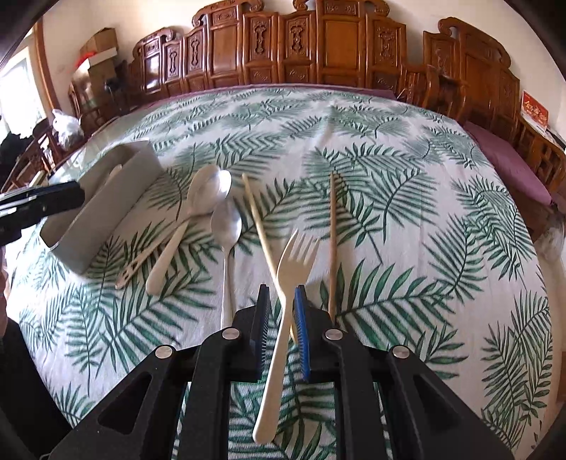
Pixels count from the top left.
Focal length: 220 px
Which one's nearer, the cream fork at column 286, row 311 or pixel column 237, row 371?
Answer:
pixel column 237, row 371
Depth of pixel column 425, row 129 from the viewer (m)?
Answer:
0.332
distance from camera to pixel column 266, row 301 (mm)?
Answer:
105
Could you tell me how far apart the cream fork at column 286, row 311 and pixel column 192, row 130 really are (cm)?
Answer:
39.2
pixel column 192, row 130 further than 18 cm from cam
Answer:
yes
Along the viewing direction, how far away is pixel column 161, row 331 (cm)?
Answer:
14.0
